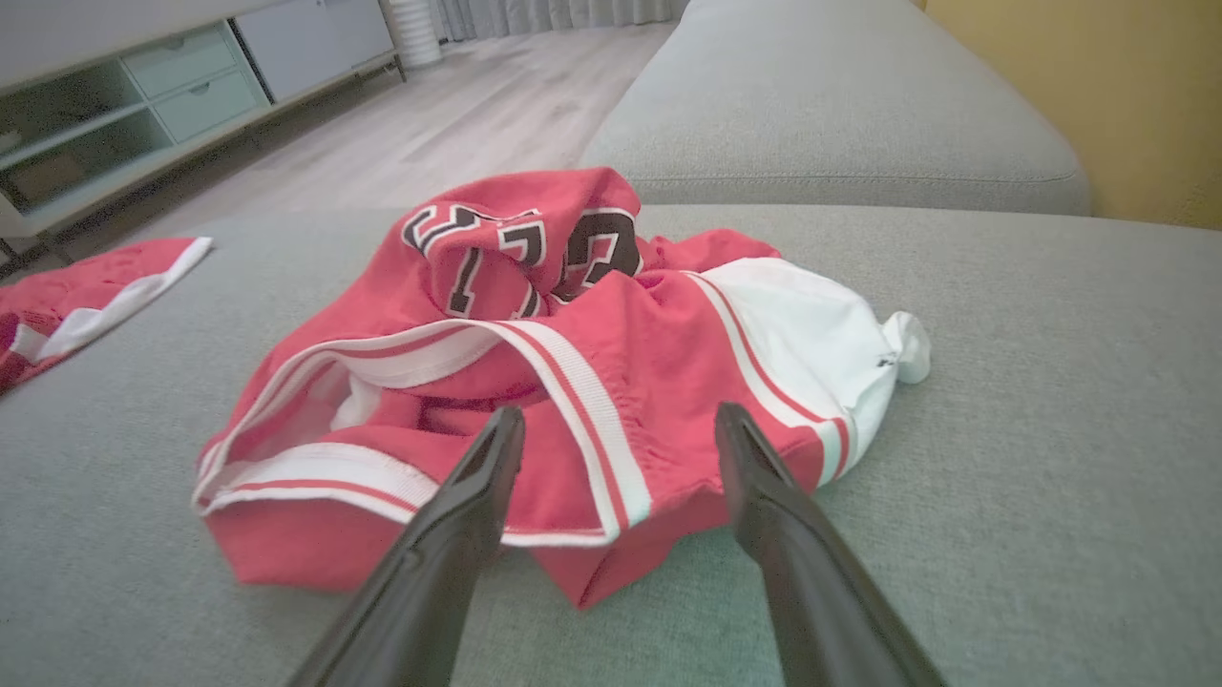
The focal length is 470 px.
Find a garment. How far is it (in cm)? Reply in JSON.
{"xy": [592, 364], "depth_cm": 15.5}
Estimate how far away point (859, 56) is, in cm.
65.0
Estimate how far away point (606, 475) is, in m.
0.13
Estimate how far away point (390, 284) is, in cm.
20.2
